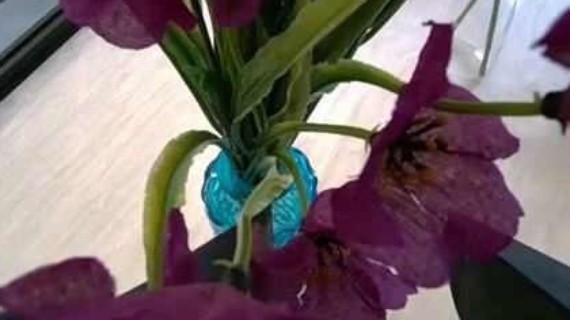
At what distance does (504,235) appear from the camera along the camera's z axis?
0.08m

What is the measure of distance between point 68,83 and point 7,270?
0.519ft

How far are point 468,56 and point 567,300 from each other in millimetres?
379

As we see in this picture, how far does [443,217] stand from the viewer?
0.274ft

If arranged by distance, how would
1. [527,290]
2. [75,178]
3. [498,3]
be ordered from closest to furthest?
[527,290] < [75,178] < [498,3]

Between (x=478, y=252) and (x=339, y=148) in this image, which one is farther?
(x=339, y=148)

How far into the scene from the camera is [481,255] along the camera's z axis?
0.08 m

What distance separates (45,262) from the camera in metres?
0.30

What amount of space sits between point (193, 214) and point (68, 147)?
11.9 centimetres

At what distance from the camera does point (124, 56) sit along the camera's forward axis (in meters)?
0.39

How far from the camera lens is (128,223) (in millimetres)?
317

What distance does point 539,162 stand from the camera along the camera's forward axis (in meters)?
0.34

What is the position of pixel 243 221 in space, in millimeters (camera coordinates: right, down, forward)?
(-9, 14, 99)

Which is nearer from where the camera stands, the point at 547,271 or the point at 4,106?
the point at 547,271

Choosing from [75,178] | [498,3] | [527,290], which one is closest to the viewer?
[527,290]

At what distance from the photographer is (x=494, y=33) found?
41.5 cm

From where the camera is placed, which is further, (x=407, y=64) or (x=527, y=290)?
(x=407, y=64)

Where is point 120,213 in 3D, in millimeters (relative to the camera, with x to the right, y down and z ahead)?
(-117, 38, 321)

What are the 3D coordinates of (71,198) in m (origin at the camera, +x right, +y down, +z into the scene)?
(-0.154, 0.028, 0.326)

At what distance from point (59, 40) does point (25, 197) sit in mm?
150

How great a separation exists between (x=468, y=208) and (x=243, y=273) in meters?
0.05

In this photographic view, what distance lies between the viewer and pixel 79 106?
367 mm

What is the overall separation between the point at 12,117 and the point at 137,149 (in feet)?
0.35
